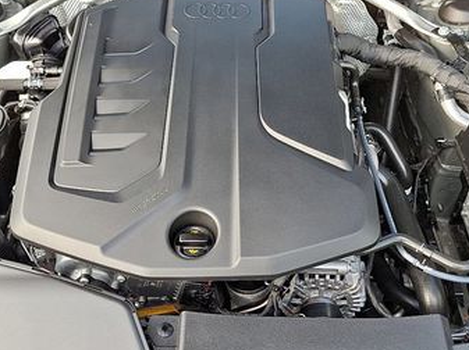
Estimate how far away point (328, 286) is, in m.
1.023
